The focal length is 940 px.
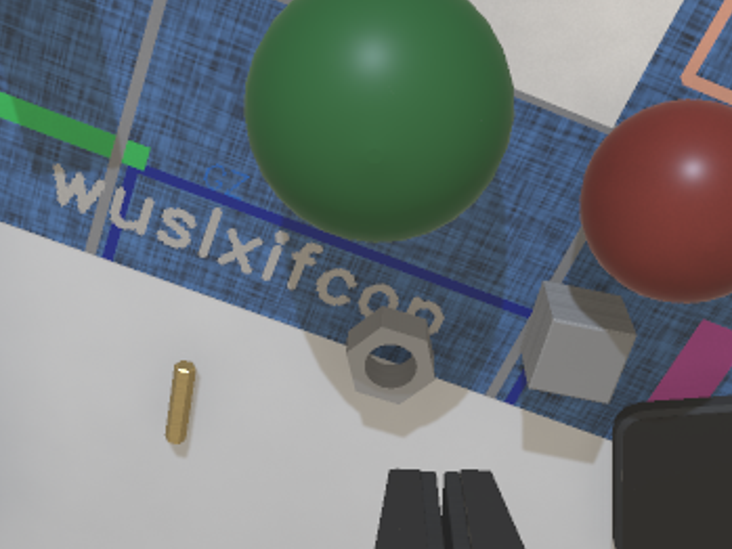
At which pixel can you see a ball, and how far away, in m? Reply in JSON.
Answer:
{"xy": [378, 105], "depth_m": 0.203}

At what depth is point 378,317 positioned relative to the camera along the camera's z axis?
0.970 ft

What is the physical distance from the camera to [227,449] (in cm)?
33.1

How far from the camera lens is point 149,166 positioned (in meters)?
0.28

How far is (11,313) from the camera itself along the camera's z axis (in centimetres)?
30.8

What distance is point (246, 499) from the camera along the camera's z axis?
0.34m

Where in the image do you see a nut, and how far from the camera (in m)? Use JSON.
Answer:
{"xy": [391, 376], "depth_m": 0.305}

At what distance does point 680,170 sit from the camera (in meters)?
0.23

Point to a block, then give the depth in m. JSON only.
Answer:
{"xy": [577, 342], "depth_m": 0.275}

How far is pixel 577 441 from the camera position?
0.32 metres

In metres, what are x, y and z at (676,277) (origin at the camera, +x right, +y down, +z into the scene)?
(0.077, 0.001, 0.235)

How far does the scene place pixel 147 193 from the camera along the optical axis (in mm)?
286
